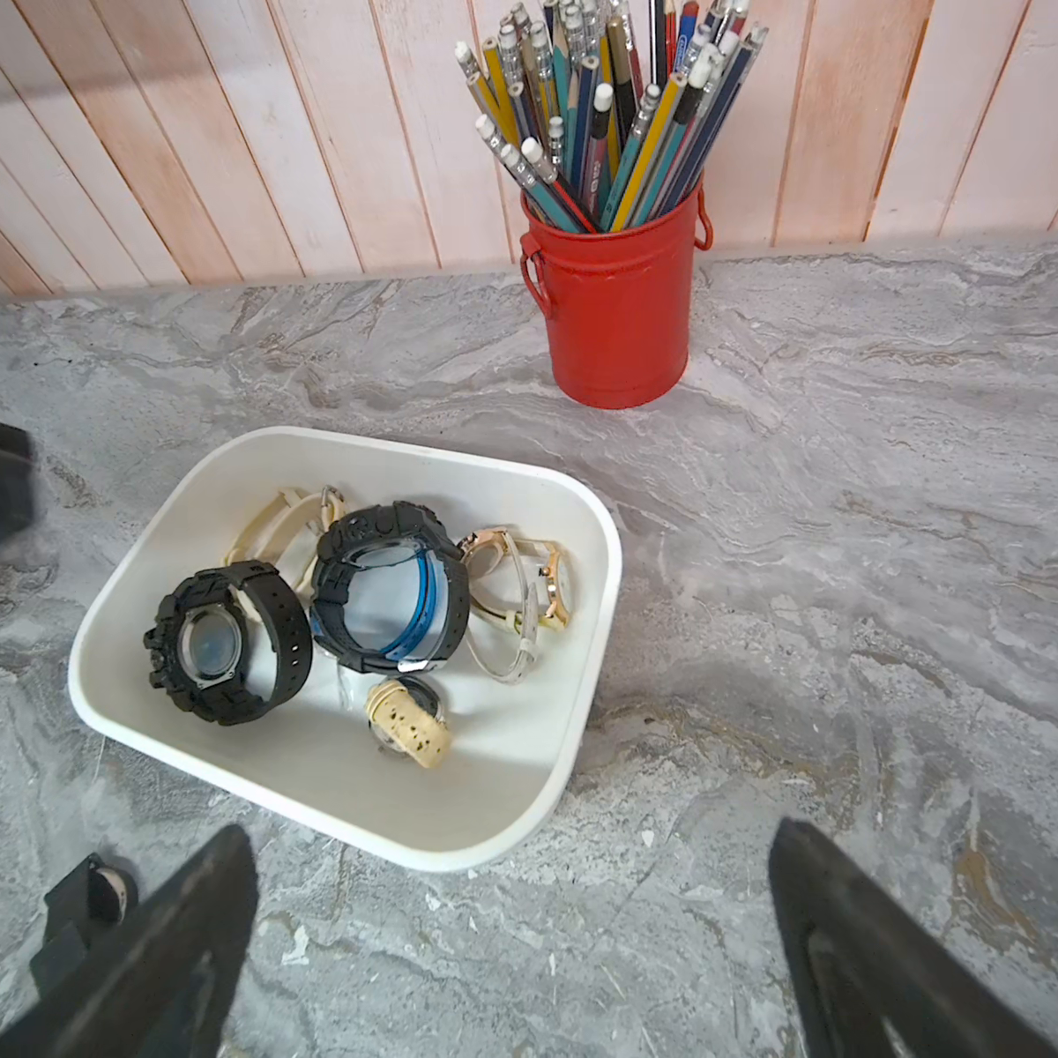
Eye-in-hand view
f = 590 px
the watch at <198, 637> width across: 0.08 m
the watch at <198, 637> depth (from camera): 0.30 m
